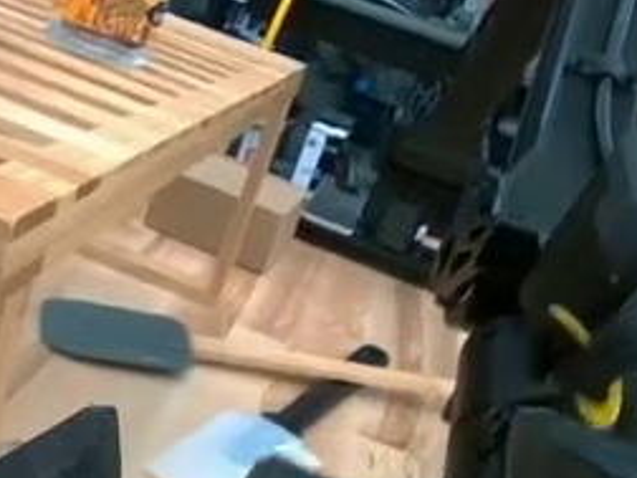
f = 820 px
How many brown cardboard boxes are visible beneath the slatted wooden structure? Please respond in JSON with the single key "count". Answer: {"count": 1}
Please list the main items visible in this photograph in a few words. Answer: Slatted wooden rack, two spatulas, cardboard box, orange-labelled item, black equipment
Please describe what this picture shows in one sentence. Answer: Two spatulas, one with a dark grey-blue head and a wooden handle and the other with a pale head and a black handle, lie on a wooden surface beside a slatted wooden rack, with a cardboard box and dark equipment behind them.
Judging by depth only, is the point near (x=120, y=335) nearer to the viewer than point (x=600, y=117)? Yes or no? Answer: No.
